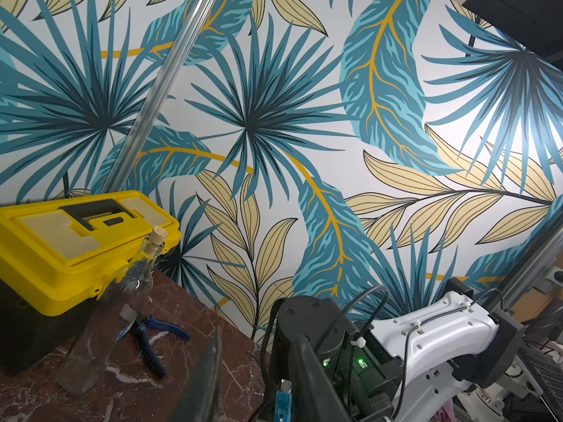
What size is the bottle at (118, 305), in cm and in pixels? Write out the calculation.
Physical size ≈ 28.6 cm
Edges: (69, 392), (163, 228)
Size in the image = √((163 - 69)² + (392 - 228)²) = 189 px
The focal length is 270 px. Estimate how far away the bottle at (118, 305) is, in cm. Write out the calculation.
Depth = focal length · physical size / size in the image = 270 · 28.6 / 189 = 40.9 cm
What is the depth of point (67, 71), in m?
0.504
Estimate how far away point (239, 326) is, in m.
0.815
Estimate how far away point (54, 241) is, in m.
0.388
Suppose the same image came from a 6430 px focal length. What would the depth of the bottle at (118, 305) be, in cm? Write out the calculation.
Depth = focal length · physical size / size in the image = 6430 · 28.6 / 189 = 973.0 cm
